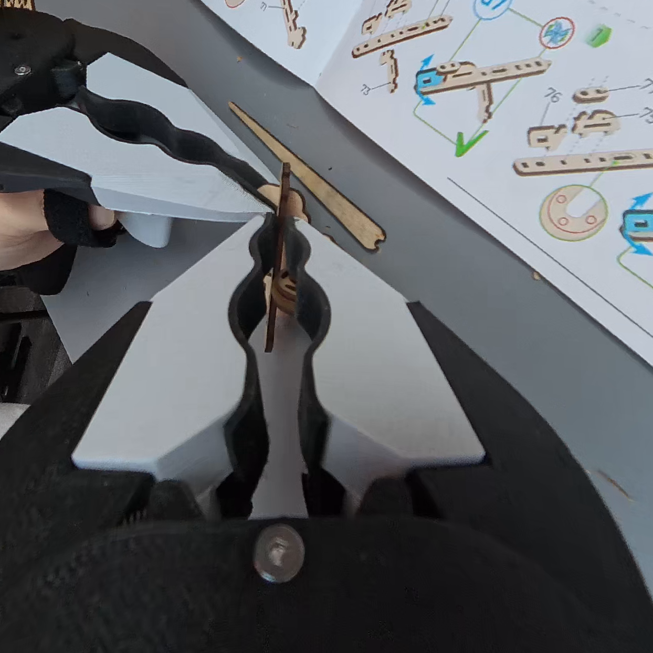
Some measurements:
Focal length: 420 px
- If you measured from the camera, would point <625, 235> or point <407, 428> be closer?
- point <407, 428>
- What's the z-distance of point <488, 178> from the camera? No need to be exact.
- 12 centimeters
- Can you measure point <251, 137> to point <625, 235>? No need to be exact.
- 15 centimeters
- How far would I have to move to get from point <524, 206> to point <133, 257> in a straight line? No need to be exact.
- 22 centimeters
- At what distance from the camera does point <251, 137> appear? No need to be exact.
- 18 centimeters
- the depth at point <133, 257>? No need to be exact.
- 25 centimeters
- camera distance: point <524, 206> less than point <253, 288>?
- no
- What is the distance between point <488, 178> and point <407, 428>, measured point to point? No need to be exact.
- 9 centimeters
